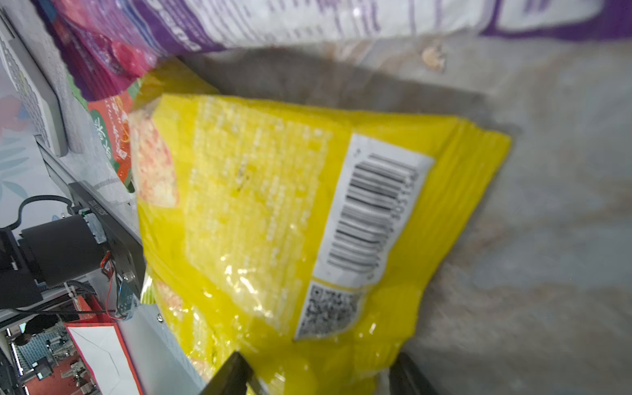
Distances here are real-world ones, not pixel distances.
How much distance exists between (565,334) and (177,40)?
11.6 centimetres

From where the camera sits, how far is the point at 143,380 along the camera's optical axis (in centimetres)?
51.8

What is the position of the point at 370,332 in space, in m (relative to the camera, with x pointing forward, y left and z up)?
(0.072, -0.015, -0.034)

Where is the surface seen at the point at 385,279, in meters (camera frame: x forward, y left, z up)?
(0.068, -0.017, -0.020)

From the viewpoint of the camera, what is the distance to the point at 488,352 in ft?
0.23

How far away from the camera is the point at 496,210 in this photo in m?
0.06

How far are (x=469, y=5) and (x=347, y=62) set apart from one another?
0.117ft

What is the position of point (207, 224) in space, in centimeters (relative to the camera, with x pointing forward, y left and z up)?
(7.6, 3.0, -0.7)

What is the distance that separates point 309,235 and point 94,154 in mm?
297

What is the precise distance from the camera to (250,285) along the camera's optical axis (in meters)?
0.07

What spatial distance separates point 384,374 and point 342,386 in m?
0.03

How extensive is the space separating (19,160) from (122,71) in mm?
578

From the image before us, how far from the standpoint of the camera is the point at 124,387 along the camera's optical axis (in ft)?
1.83

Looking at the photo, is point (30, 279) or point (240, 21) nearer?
point (240, 21)

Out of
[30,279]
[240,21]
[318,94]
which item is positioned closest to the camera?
[240,21]

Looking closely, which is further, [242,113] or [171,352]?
[171,352]

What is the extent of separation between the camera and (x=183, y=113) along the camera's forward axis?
0.240 ft

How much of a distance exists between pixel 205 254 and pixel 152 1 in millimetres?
61

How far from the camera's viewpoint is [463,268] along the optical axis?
69 mm

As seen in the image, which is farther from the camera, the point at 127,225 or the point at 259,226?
the point at 127,225

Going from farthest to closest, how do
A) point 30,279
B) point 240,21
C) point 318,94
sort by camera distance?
point 30,279 > point 318,94 > point 240,21

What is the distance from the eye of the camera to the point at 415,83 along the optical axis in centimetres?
6.6

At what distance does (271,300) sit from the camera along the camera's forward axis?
0.07 m
